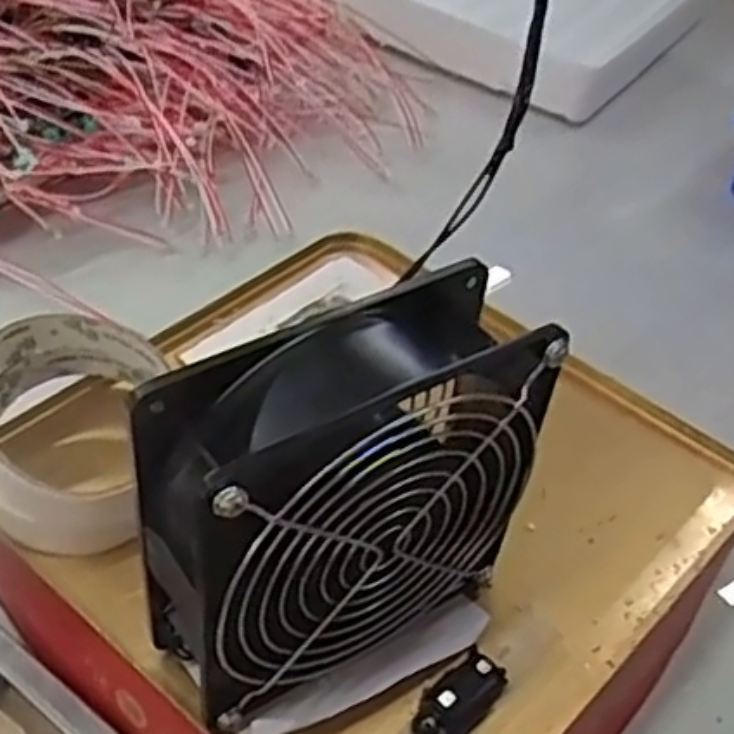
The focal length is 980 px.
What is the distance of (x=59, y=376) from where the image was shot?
0.40 m

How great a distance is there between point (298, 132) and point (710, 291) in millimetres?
318

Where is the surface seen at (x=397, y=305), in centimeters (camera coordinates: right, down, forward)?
(0.9, -1.7, 29.0)

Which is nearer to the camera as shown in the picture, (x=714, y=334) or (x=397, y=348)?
(x=397, y=348)

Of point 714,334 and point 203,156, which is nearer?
point 203,156

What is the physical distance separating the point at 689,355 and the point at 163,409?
1.971 feet

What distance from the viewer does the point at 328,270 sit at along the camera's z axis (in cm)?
47.6

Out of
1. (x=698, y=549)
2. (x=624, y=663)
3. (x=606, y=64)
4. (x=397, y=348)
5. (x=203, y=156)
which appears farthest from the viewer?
(x=606, y=64)

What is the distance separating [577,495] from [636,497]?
2.3 cm

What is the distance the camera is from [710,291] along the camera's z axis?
2.388ft

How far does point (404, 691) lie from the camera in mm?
317

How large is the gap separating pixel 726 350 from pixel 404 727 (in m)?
0.52

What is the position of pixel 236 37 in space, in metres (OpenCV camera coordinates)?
(-0.083, -0.205, 0.642)

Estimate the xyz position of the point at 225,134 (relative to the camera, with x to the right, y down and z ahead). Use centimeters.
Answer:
(-8.6, -13.9, 61.3)

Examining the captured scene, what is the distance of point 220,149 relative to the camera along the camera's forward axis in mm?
613

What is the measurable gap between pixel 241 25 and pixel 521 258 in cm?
34.3

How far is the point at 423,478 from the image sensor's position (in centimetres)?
27.9

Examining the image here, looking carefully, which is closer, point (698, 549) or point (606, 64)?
point (698, 549)

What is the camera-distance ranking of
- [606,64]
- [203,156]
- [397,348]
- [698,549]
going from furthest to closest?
[606,64] → [203,156] → [698,549] → [397,348]

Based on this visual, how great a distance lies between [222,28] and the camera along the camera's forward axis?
2.114 feet

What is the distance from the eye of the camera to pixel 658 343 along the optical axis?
793 millimetres

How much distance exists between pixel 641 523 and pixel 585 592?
0.04m

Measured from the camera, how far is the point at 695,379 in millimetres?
777
